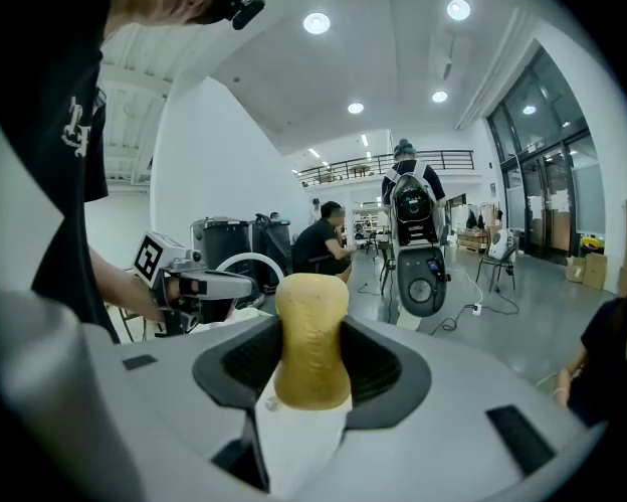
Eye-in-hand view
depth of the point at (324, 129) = 5.23 m
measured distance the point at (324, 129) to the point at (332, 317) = 7.23 m
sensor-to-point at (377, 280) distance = 2.30 m
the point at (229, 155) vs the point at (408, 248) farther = the point at (229, 155)
